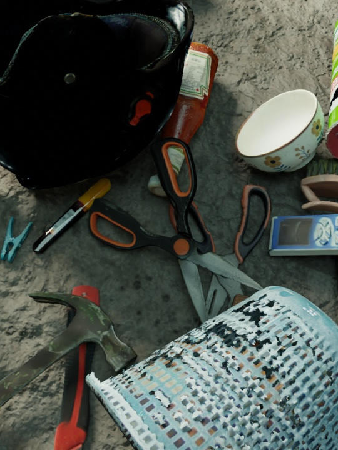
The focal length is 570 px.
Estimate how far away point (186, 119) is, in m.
0.693
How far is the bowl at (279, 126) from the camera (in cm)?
71.1
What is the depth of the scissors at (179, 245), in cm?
65.4
